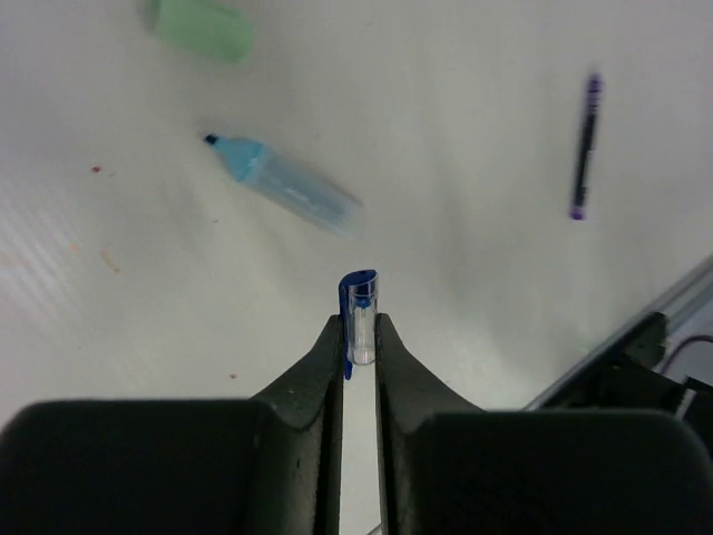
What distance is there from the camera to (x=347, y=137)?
0.844 ft

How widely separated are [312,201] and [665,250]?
0.42 m

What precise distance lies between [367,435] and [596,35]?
35.3 centimetres

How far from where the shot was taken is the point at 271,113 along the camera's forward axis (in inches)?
9.16

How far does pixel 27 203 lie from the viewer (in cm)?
19.4

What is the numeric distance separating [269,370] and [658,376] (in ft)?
1.27

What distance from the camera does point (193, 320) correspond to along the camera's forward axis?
245 millimetres

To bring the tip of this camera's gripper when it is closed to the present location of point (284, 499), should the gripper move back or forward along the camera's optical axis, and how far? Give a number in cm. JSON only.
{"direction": "back", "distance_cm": 9.7}

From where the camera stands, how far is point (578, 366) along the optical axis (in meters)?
0.45

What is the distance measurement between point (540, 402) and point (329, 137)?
0.34 meters

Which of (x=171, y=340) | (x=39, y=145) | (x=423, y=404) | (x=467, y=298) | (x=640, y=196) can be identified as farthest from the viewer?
(x=640, y=196)

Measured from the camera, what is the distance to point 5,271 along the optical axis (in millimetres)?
197

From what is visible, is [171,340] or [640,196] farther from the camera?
[640,196]

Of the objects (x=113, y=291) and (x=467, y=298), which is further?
(x=467, y=298)

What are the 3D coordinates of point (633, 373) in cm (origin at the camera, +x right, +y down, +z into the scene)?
(27.6, 10.7, 44.0)

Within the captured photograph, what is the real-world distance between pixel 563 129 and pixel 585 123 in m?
0.03

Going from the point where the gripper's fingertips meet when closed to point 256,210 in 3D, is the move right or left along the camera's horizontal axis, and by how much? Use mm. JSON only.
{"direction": "left", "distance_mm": 58}

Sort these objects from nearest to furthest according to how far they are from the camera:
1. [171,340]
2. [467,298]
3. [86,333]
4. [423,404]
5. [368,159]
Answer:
[423,404] → [86,333] → [171,340] → [368,159] → [467,298]

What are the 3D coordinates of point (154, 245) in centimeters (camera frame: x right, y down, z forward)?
(-10.8, -1.2, 22.4)

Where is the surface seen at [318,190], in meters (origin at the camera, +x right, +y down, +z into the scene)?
(-0.026, -0.045, 0.249)

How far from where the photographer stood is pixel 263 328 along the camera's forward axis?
26.7 centimetres

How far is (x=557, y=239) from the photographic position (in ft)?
1.24

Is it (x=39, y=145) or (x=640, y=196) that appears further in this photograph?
(x=640, y=196)

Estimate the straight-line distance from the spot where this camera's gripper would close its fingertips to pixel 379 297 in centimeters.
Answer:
15.4

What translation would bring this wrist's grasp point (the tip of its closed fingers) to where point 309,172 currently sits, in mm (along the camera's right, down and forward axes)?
(-29, -75, 103)

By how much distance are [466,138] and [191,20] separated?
0.18m

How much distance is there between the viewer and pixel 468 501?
0.04 metres
